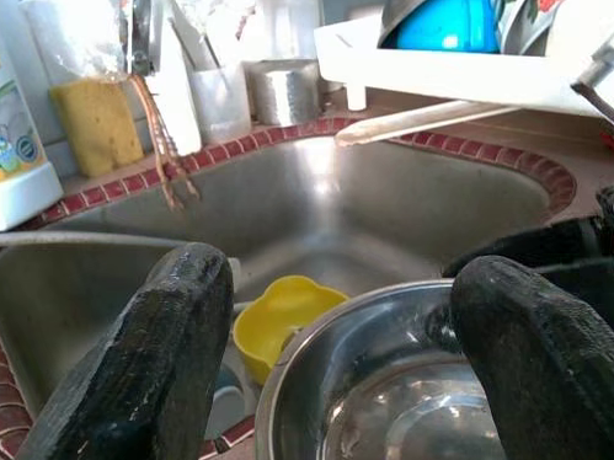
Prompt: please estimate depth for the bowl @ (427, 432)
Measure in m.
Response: 0.193

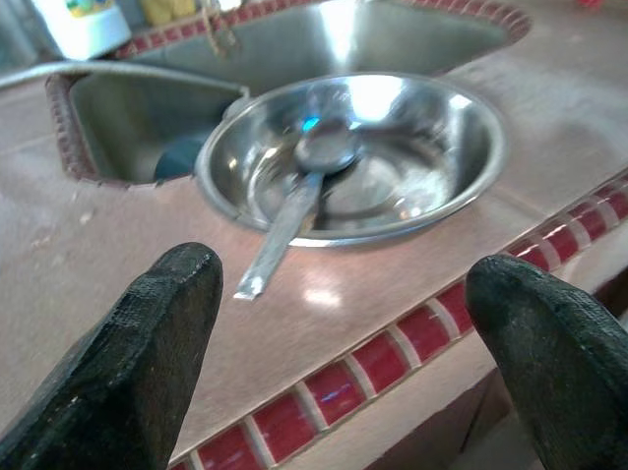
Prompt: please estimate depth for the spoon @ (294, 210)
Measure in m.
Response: 0.192

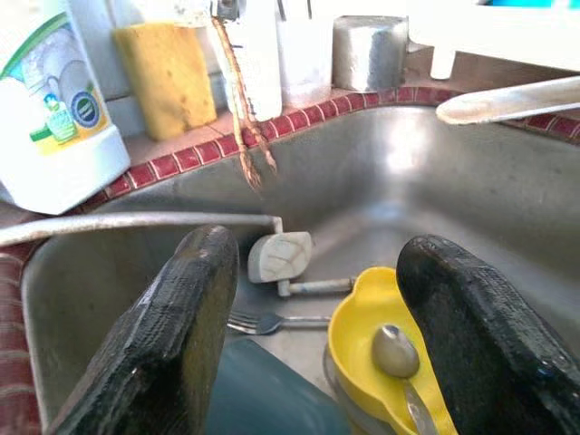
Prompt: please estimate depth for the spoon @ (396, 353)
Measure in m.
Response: 0.281

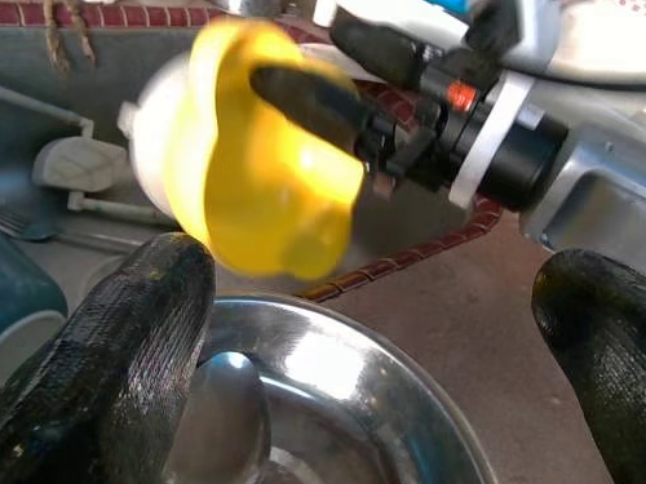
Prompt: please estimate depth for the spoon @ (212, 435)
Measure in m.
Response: 0.178

